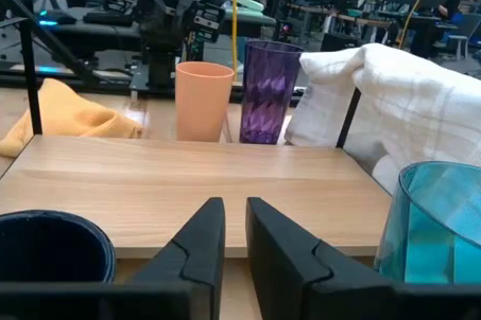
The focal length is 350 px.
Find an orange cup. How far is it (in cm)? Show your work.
Location: (210, 106)
Endpoints: (175, 100), (227, 102)
Apparent size = sqrt((227 - 175)**2 + (102 - 100)**2) = 52 px
Physical size ~ 6.8 cm
Distance = focal length * physical size / apparent size = 350 * 6.8 / 52 = 45.8 cm
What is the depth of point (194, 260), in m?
0.066
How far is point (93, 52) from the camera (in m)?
1.101
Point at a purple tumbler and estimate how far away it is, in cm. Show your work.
Location: (271, 63)
Endpoints: (243, 90), (291, 95)
Apparent size = sqrt((291 - 243)**2 + (95 - 90)**2) = 48 px
Physical size ~ 7.3 cm
Distance = focal length * physical size / apparent size = 350 * 7.3 / 48 = 53.2 cm
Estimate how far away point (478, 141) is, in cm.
27.3
